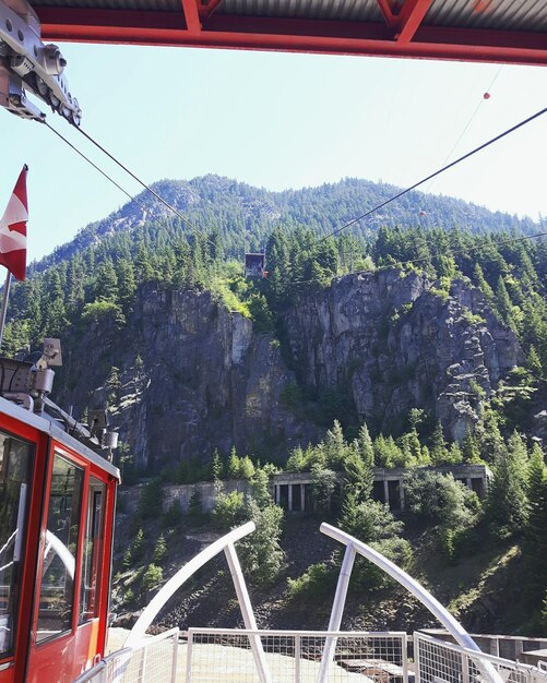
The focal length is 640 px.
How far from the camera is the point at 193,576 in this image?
52.1 metres

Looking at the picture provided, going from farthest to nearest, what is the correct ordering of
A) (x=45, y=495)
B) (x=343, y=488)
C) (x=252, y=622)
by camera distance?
(x=343, y=488) > (x=252, y=622) > (x=45, y=495)

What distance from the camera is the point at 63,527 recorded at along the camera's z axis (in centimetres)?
490

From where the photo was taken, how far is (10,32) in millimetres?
5414

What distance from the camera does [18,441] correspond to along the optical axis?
160 inches

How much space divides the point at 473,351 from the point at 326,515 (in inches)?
1089

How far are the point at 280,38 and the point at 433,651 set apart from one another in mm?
6684

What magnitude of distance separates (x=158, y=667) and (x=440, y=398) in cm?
6683

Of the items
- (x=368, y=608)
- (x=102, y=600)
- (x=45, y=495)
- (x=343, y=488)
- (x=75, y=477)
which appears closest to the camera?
(x=45, y=495)

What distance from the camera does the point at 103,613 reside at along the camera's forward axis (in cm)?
630

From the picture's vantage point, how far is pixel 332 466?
6256 cm

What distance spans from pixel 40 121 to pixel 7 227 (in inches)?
42.8

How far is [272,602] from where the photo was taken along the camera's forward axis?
47.4m

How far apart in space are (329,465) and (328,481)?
10.4 ft

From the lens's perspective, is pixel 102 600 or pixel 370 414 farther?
pixel 370 414

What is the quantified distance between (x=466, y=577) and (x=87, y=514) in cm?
4344

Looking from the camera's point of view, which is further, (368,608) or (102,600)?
(368,608)

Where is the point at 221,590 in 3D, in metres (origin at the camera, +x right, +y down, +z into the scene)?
(-3.95, 18.81, 48.38)

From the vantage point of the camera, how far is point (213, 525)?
6047 centimetres

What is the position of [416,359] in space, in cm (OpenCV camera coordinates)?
(1696, 214, 7606)

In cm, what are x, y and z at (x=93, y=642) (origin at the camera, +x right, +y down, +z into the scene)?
(-165, 275, 587)

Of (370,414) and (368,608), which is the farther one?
(370,414)

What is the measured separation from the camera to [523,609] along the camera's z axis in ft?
126
